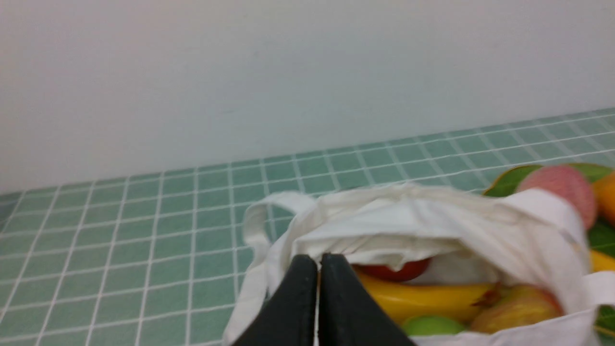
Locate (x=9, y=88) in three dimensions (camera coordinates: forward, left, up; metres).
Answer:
(0.521, 0.359, 0.108)

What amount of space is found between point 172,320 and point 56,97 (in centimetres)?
31.6

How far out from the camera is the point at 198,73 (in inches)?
21.55

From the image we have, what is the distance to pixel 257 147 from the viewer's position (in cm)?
63.4

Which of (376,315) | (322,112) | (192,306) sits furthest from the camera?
(322,112)

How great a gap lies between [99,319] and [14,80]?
0.303 meters

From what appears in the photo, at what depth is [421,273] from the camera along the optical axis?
1.259ft

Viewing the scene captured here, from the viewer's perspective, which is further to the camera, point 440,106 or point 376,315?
point 440,106

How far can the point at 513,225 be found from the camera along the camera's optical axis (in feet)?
1.146

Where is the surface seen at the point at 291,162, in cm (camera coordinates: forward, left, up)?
(62.9, 2.6, 2.4)

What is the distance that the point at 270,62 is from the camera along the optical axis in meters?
0.554

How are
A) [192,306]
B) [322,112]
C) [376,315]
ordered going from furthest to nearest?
[322,112], [192,306], [376,315]

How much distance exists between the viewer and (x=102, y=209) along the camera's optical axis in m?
0.572

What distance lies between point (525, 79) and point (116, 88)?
564mm

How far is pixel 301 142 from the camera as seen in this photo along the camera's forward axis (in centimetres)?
63.9

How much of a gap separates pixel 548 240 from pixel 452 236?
0.233 ft

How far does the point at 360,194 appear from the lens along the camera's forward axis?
15.12 inches

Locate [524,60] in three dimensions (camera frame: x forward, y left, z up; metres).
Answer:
(0.616, -0.303, 0.167)

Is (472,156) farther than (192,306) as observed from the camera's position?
Yes

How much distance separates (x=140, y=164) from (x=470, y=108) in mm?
490

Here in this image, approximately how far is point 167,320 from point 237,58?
1.035ft

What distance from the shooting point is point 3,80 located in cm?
51.3

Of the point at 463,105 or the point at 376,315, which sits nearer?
the point at 376,315
